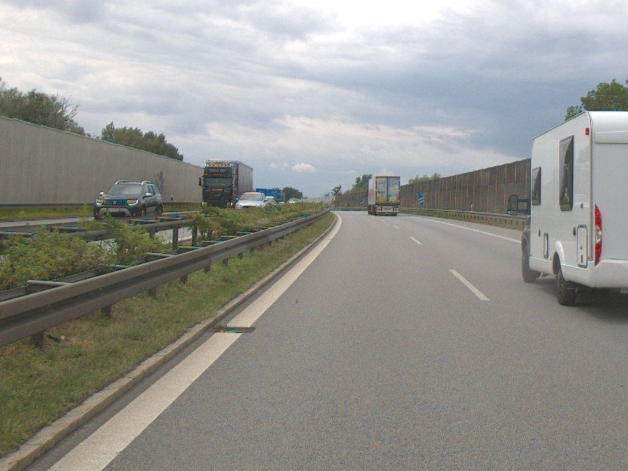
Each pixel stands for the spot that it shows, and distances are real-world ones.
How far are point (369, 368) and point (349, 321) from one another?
3.15 m

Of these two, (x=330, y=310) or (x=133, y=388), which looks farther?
(x=330, y=310)

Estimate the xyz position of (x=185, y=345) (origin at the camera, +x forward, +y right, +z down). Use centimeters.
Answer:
(959, -128, 105)

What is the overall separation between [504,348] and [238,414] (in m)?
3.77

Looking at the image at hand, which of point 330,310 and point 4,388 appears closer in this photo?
point 4,388

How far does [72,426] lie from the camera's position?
6208 mm

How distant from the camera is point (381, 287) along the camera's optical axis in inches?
632

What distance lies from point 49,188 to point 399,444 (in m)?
48.8

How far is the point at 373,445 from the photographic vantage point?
5867 millimetres

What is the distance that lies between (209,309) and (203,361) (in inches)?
113

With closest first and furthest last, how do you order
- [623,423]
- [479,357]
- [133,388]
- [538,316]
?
1. [623,423]
2. [133,388]
3. [479,357]
4. [538,316]

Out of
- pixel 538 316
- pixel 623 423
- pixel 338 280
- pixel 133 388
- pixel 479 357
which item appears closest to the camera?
pixel 623 423

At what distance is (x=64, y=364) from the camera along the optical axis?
7537 mm

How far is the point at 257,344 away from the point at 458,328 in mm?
2549

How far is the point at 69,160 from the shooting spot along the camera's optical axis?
5566cm

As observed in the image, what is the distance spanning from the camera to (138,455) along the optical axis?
223 inches

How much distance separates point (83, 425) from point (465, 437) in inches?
99.3

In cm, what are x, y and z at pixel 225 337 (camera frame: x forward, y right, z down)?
(1031, -95, 105)

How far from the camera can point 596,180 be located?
11479mm

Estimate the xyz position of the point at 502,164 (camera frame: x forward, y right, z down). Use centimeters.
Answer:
(7033, 1449, -514)

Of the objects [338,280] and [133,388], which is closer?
[133,388]

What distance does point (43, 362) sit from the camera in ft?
24.7

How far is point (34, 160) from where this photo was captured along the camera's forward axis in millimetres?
49674
